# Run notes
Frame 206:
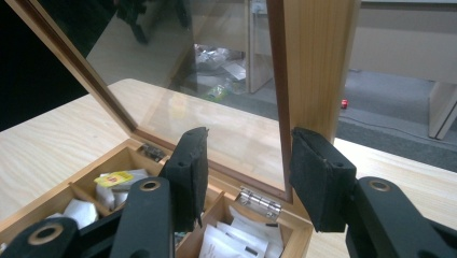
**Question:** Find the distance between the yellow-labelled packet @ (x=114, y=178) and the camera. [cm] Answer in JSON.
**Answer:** {"value_cm": 24.3}

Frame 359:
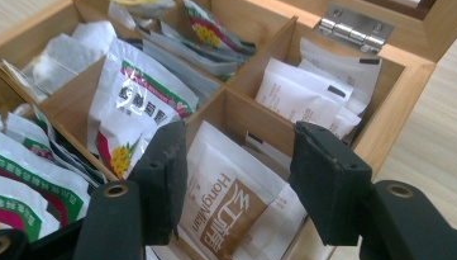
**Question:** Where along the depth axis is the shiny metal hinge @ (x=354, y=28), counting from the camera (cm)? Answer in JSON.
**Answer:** {"value_cm": 16.3}

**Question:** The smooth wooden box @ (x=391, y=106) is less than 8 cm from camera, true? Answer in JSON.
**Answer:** {"value": false}

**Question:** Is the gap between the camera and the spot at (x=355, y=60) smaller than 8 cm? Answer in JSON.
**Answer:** {"value": false}

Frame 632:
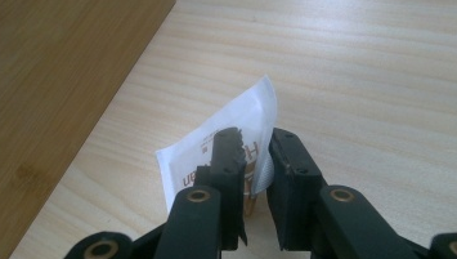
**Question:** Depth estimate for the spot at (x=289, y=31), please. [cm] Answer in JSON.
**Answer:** {"value_cm": 16.6}

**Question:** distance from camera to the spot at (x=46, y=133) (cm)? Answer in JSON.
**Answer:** {"value_cm": 13.3}

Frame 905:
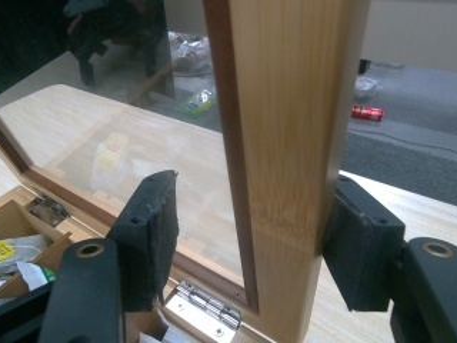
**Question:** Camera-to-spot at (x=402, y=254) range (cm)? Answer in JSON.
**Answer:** {"value_cm": 7.1}

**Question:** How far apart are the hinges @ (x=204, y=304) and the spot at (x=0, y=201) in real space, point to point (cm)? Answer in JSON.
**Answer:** {"value_cm": 17.5}

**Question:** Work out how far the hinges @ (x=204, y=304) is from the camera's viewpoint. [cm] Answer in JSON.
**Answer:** {"value_cm": 15.5}

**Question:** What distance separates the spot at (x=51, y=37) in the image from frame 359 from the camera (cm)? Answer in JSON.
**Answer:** {"value_cm": 18.6}

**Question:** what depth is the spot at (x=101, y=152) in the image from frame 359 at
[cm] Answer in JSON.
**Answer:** {"value_cm": 16.0}

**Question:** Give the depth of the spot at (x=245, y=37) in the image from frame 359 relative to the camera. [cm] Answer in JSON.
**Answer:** {"value_cm": 20.0}

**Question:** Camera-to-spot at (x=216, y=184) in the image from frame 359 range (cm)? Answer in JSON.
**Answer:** {"value_cm": 13.3}

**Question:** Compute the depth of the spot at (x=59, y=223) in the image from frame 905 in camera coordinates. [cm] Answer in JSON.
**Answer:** {"value_cm": 20.3}

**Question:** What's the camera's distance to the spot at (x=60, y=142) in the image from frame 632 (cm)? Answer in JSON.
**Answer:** {"value_cm": 14.1}

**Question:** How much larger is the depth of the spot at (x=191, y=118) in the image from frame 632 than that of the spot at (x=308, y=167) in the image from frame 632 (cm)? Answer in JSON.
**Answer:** {"value_cm": 7.5}

